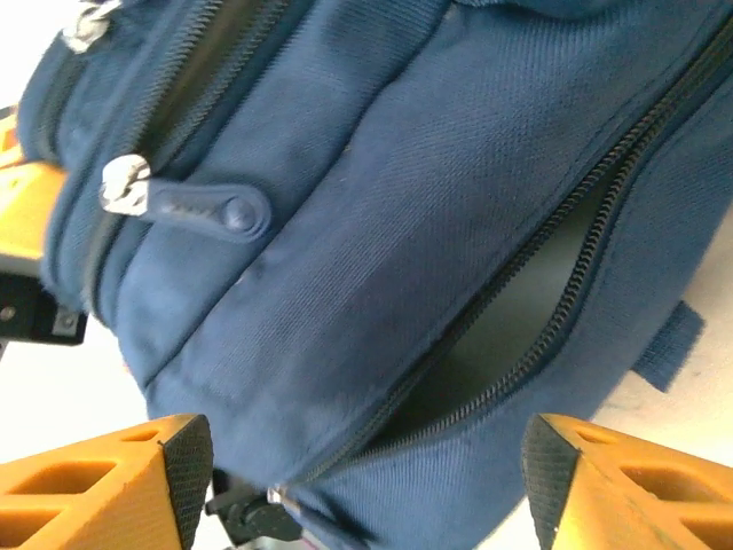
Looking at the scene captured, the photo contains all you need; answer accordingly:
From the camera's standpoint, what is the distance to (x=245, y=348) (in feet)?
0.383

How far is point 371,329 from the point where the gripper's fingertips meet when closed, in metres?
0.029

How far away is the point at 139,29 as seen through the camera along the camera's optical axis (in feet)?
0.373

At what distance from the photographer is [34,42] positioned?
523mm

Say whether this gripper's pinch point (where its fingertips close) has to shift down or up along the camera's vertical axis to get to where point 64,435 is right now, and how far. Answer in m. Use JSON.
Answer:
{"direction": "down", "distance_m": 0.201}

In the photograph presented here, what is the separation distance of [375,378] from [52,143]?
10.7 centimetres

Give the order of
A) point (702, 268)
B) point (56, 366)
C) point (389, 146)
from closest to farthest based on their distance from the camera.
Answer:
point (389, 146)
point (702, 268)
point (56, 366)

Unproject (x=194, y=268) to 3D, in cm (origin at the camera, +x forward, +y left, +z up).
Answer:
(11.9, 4.6, 0.1)

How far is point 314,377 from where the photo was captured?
0.117 meters

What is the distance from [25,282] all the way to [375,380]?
4.58 inches

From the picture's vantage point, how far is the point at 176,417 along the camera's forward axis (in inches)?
3.45

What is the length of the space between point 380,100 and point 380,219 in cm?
3.0

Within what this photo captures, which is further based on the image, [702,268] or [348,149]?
[702,268]

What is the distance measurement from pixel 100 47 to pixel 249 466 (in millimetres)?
120

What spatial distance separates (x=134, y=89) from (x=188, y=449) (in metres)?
0.087

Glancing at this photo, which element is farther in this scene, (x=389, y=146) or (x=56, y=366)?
(x=56, y=366)

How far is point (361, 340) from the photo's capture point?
0.376 feet

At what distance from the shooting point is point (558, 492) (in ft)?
0.259

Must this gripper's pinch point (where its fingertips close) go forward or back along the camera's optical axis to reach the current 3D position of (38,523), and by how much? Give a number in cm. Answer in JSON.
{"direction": "back", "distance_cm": 3.5}

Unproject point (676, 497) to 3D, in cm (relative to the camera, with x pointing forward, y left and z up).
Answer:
(7.0, -4.9, -3.5)

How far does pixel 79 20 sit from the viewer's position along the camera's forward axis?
4.35 inches

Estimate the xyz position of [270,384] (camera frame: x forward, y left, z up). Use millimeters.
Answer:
(118, 26, -29)

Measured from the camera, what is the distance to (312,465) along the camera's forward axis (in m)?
0.125

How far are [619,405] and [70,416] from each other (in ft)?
2.337

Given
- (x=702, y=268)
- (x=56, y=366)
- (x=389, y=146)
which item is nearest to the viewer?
(x=389, y=146)

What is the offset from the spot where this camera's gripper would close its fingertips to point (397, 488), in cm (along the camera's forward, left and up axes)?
(4.0, -0.8, -2.9)
